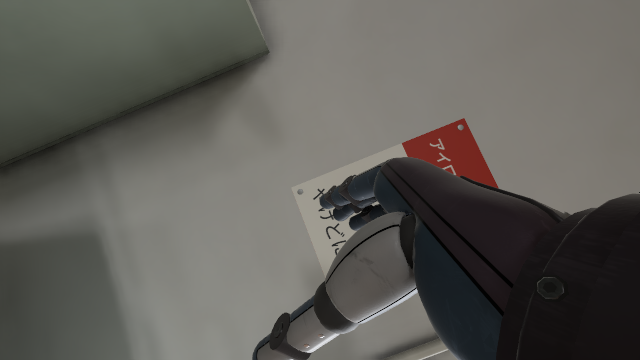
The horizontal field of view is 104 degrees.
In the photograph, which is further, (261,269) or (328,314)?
(261,269)

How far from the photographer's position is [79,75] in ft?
1.12

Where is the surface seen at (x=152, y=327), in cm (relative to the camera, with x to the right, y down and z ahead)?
(-27.2, 23.9, 41.0)

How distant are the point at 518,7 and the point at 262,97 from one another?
1.475ft

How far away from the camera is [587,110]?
0.39 metres

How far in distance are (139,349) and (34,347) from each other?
18.7 centimetres

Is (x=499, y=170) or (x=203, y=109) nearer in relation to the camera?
(x=499, y=170)

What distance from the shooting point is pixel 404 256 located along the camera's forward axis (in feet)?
0.23

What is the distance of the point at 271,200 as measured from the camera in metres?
0.42

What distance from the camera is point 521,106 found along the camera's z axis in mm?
399

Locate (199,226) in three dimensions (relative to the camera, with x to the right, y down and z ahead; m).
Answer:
(-0.201, 0.078, 0.422)

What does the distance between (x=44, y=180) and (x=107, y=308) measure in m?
0.26

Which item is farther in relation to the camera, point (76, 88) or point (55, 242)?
point (55, 242)

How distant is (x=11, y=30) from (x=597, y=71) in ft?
2.51

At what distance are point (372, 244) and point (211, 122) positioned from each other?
43.4cm

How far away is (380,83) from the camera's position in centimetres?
42.2

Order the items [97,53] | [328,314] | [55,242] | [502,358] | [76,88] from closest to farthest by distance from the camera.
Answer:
[502,358] → [328,314] → [97,53] → [76,88] → [55,242]

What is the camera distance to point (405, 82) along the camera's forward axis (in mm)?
419

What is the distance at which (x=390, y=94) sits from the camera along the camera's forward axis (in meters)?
0.42

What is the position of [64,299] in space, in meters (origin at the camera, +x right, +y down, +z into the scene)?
(-0.432, 0.202, 0.427)

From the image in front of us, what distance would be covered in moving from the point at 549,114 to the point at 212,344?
25.22 inches

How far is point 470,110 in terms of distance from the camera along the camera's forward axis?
405 mm

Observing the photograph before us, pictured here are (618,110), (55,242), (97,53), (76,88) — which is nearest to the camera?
(97,53)
